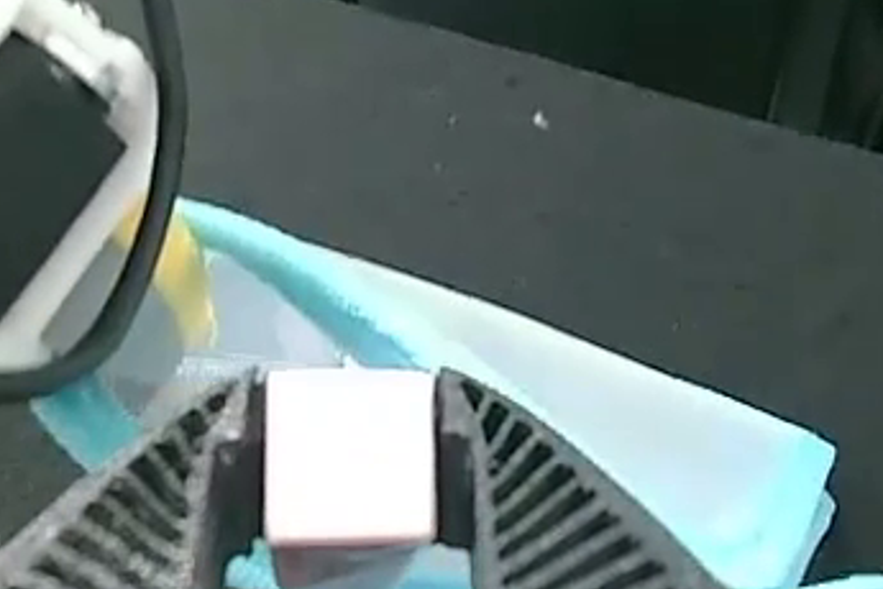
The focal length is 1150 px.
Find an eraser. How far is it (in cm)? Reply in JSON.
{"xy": [351, 480], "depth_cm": 12.0}
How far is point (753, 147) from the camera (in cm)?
44.6
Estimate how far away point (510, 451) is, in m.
0.117
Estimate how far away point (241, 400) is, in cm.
12.3
